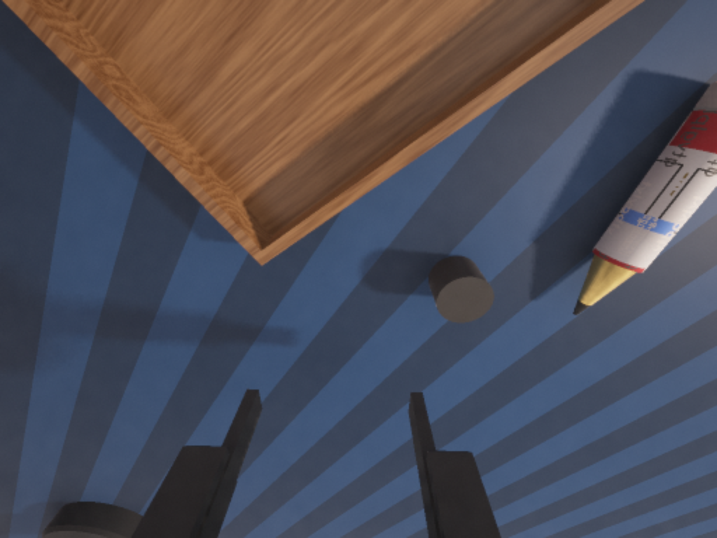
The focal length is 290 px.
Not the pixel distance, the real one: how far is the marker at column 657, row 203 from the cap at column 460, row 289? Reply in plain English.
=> About 7.4 cm apart.
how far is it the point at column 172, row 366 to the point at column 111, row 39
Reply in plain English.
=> approx 15.7 cm
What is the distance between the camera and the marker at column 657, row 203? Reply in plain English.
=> I'd say 10.2 cm.
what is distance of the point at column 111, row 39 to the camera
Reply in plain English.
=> 9.3 cm.
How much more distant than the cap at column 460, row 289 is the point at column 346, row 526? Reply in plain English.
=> Approximately 15.7 cm.
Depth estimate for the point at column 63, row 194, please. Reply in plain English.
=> Somewhere near 12.2 cm.
